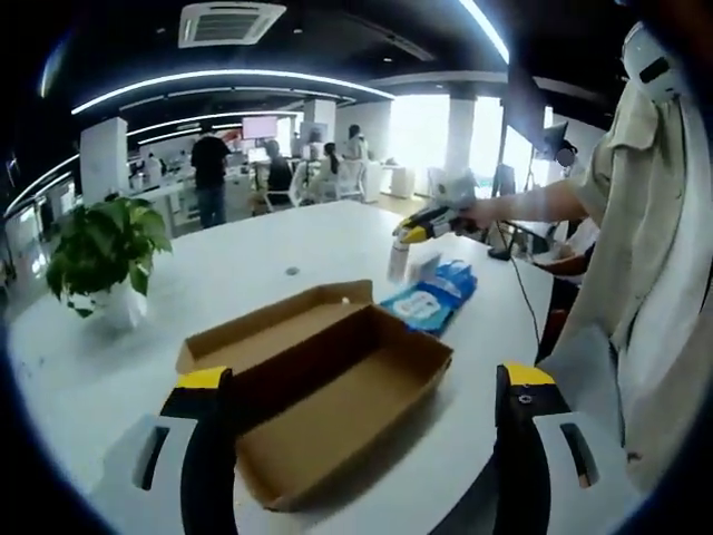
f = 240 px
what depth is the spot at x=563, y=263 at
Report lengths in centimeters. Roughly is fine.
I'd estimate 94 centimeters.

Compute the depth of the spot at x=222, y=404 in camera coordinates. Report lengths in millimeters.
69 millimeters, roughly.

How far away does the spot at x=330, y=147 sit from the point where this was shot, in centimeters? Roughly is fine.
I'd say 301 centimeters.

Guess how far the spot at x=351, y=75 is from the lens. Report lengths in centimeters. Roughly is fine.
384 centimeters, roughly.

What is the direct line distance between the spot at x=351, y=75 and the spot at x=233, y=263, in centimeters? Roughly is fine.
It comes to 519 centimeters.

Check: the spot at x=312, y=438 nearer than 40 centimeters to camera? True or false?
True.

